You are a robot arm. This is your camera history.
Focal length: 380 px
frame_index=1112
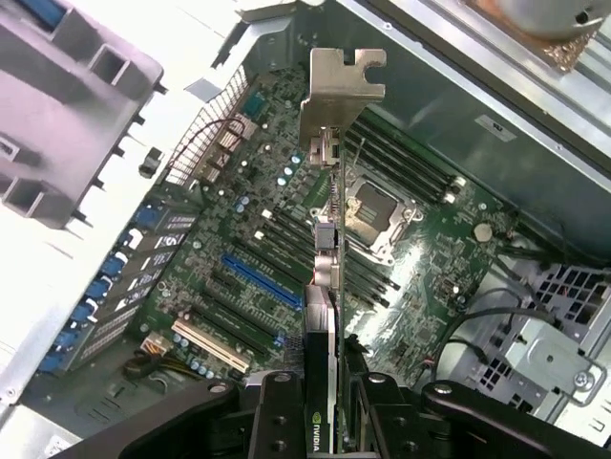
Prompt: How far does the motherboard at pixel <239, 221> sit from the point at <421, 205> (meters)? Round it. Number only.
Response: 0.19

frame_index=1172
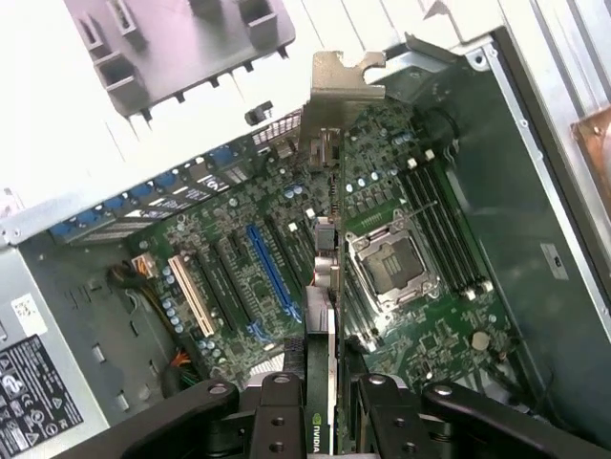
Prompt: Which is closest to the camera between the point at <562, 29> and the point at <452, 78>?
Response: point at <452, 78>

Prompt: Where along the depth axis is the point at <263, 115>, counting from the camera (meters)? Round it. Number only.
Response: 0.23

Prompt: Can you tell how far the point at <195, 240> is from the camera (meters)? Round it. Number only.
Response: 0.38

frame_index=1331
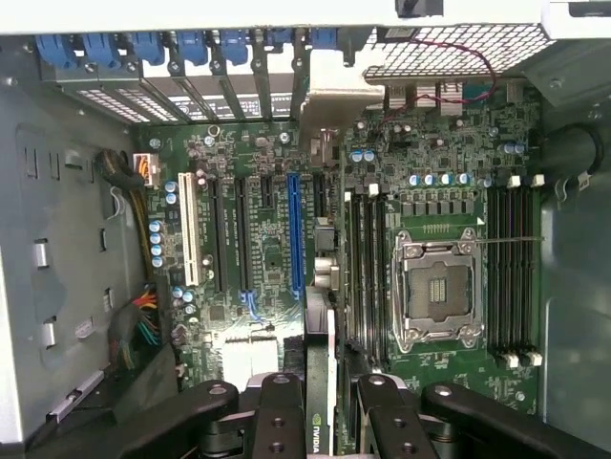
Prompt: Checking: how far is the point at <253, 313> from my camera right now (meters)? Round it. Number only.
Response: 0.30

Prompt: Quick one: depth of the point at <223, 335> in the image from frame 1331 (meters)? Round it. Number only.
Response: 0.30

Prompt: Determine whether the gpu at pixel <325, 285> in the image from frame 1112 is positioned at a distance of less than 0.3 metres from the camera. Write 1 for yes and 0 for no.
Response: 1

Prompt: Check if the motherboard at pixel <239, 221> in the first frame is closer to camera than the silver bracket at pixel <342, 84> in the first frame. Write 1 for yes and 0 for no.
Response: 0

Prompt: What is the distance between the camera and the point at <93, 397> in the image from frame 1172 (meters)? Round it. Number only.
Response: 0.24

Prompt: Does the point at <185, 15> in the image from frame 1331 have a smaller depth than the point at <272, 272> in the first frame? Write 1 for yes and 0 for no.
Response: 1

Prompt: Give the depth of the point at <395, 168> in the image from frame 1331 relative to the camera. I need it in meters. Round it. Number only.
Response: 0.30

